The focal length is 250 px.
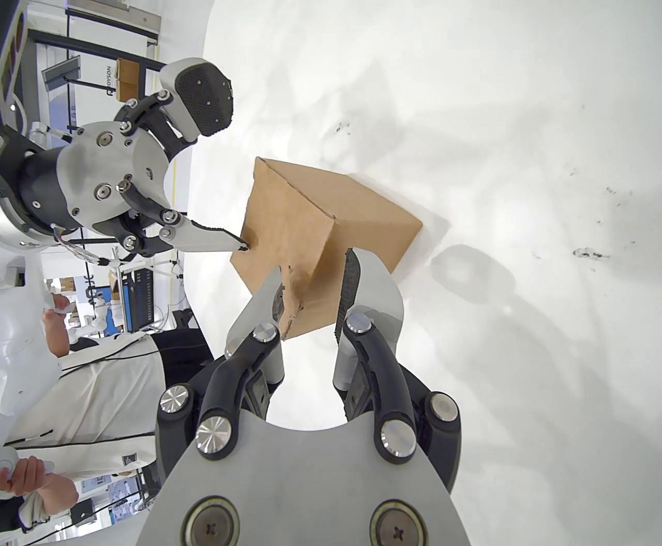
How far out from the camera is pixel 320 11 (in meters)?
0.198

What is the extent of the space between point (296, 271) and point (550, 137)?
133mm

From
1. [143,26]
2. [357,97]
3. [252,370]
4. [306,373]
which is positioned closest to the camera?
[252,370]

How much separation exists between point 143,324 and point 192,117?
11.159 feet

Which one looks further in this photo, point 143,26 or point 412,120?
point 143,26

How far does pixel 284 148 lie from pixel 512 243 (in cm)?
22.1

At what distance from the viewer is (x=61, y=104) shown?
3029mm

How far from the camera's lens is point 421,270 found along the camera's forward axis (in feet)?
0.516

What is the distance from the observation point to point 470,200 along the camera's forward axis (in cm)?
13.1

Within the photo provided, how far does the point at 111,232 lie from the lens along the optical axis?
0.154 meters

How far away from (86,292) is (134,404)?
3775 millimetres

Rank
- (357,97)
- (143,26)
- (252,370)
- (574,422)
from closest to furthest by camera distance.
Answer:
(252,370) → (574,422) → (357,97) → (143,26)

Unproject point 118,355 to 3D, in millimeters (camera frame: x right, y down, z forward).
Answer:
(-644, 294, 792)

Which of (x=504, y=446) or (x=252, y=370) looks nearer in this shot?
(x=252, y=370)

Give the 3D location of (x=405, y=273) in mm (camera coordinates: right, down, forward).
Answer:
(59, 6, 166)

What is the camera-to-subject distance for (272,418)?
1.119ft

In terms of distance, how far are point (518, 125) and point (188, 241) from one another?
0.189 metres

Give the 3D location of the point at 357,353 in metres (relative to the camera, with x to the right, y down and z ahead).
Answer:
(0.013, 0.029, 0.080)

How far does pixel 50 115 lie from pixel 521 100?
513.3cm

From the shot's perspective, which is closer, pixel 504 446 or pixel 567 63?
pixel 567 63

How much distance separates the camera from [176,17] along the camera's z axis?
92.84 inches

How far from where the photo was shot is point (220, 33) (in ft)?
1.138

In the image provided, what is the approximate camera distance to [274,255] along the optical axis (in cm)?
13.8
